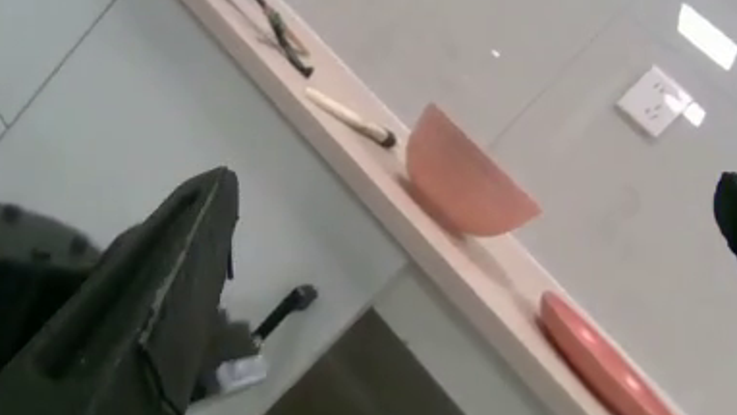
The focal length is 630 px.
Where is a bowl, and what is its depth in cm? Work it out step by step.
Pixel: (464, 190)
Endpoints: (410, 138), (507, 232)
Size in the image = sqrt((507 - 410)^2 + (232 - 138)^2) = 135 px
Real size: about 12.2 cm
Distance from the camera = focal length * real size / size in the image = 630 * 12.2 / 135 = 56.9 cm
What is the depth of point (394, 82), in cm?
112.9
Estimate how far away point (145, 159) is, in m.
0.57
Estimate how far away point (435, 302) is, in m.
0.47
